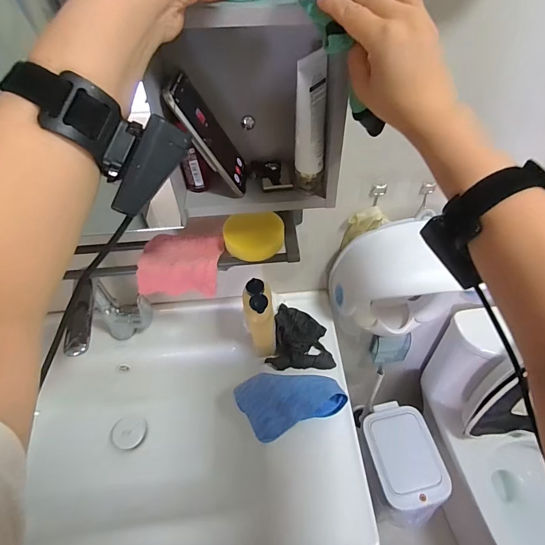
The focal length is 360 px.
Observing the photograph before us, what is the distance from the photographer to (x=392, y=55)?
0.267 metres

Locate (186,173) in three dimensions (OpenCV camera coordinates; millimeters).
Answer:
(-118, -137, 491)

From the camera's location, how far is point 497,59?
467 mm

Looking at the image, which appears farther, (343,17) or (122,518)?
(122,518)

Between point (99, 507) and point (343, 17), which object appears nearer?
point (343, 17)

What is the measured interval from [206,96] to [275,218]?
0.206 metres

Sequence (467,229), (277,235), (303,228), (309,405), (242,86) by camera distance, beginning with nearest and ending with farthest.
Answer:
(467,229) < (242,86) < (277,235) < (309,405) < (303,228)

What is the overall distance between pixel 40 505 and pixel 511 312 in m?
0.908

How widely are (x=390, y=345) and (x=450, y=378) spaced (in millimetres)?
197

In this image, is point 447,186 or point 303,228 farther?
point 303,228

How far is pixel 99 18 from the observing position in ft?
0.663

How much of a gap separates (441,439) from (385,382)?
9.38 inches

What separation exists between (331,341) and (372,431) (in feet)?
1.750

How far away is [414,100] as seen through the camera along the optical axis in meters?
0.273

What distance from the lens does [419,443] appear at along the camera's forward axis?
1.100m

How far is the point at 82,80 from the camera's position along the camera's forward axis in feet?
0.671

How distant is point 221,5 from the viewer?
0.320 m

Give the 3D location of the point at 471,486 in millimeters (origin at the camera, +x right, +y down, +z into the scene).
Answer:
(563, 600, 1007)

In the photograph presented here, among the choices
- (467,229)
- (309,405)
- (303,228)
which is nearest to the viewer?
(467,229)

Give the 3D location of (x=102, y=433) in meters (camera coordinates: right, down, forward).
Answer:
(-0.361, 0.341, 0.800)

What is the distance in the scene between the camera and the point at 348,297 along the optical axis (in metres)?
0.776

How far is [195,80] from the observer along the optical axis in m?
0.449

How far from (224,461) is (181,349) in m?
0.261
